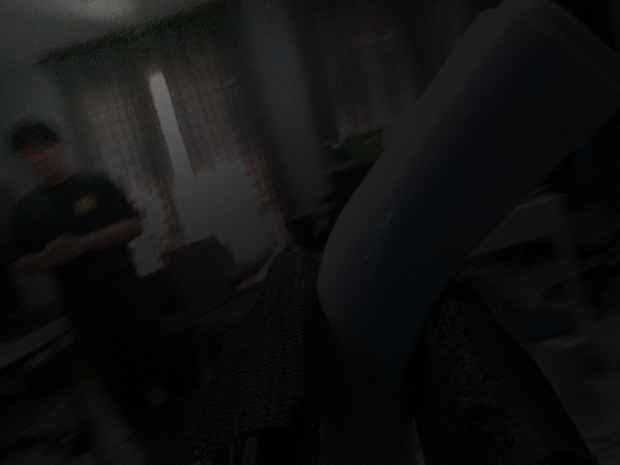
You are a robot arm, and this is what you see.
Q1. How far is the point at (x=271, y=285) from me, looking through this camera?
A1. 8.3 centimeters.

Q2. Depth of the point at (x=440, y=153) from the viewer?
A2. 7.0 centimeters.

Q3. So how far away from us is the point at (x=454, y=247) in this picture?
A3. 7.2 centimeters.

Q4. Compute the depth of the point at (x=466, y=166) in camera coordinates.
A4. 7.0 centimeters.

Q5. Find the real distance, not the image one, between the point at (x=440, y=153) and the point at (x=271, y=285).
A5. 3.9 centimeters.

